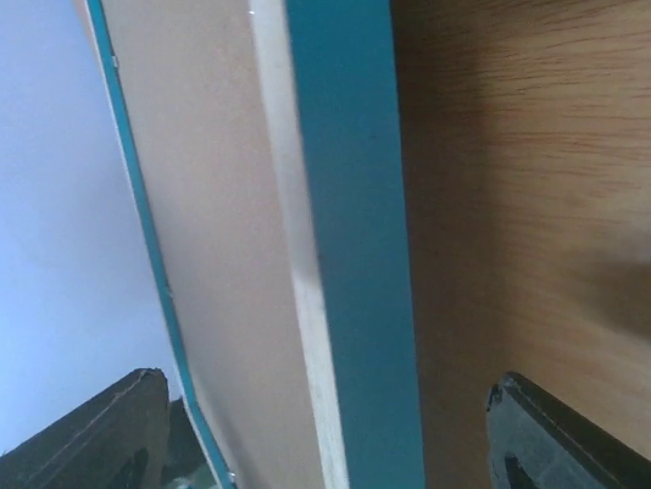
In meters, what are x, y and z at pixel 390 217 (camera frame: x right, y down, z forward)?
(0.013, -0.005, 0.093)

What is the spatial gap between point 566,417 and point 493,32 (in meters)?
0.069

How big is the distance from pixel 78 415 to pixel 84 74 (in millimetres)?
833

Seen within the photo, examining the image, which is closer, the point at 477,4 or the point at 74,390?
the point at 477,4

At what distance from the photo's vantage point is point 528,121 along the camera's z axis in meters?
0.091

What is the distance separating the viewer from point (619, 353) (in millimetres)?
95

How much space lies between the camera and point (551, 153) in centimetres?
8.9

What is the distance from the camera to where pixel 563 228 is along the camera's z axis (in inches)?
3.73

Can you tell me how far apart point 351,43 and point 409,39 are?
0.037m

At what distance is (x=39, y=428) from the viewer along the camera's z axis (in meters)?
0.847

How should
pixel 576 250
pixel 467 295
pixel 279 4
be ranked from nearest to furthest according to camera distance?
1. pixel 279 4
2. pixel 576 250
3. pixel 467 295

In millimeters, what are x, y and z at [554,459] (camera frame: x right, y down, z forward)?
(32, 30, 68)

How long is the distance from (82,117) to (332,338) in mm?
823

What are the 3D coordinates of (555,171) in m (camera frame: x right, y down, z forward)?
(0.044, -0.014, 0.091)

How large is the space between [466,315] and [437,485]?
110 millimetres

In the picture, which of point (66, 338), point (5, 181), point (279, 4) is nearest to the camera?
point (279, 4)

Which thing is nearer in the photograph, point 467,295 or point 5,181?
point 467,295

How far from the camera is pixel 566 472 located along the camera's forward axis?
6.5cm

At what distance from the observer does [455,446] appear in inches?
6.99

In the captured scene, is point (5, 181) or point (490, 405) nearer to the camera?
point (490, 405)

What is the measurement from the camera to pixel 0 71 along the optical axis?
0.713m

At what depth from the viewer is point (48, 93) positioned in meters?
0.746

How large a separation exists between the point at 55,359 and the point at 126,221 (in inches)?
10.57
